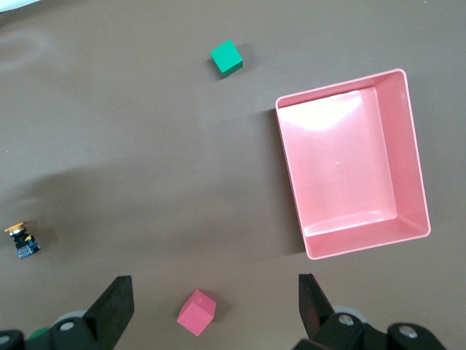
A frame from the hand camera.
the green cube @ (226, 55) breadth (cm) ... 4.9
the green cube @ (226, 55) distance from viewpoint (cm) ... 56.2
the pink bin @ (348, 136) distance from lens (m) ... 0.618
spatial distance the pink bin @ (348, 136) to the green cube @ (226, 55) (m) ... 0.314
